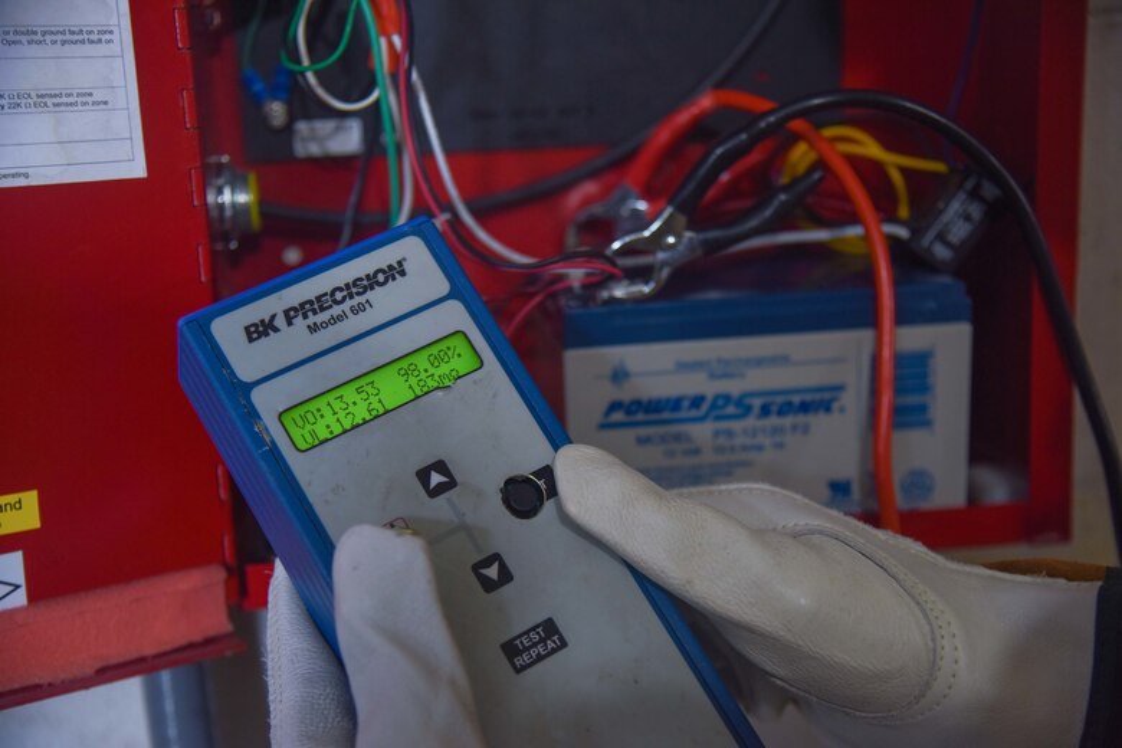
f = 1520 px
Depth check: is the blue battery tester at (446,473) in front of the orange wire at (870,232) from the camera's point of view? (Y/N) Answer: Y.
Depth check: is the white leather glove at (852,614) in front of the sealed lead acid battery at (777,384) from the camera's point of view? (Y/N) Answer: Y.
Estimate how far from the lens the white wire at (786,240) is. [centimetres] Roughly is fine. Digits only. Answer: 58
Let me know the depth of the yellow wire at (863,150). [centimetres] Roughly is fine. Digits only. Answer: 59
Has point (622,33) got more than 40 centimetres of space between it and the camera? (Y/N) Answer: Y.
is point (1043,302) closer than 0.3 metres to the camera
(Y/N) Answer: N.
